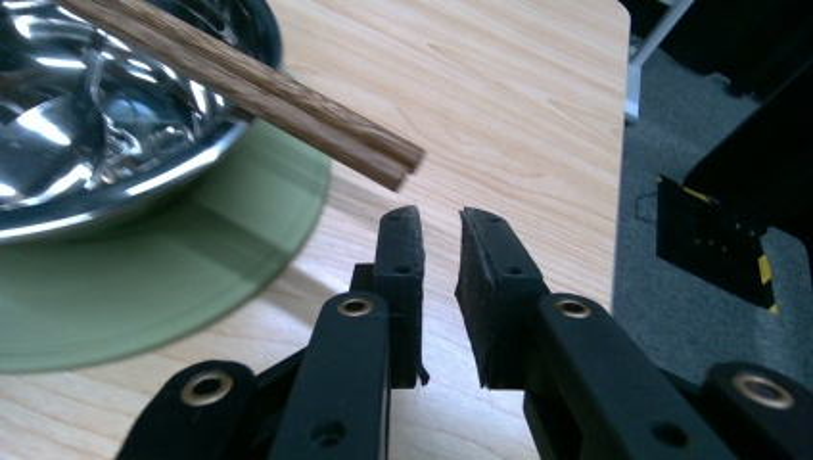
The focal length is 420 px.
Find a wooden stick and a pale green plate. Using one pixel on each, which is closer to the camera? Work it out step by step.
Wooden stick: at (311, 117), depth ≈ 10.3 cm
Pale green plate: at (106, 296), depth ≈ 12.4 cm
Compare the depths: 10.3 < 12.4
Answer: wooden stick
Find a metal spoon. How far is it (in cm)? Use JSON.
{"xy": [52, 138], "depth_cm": 13.2}
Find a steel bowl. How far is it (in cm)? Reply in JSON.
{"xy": [171, 127], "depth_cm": 15.2}
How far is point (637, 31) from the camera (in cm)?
155.0
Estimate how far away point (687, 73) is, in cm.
162.7
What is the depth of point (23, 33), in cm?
14.1
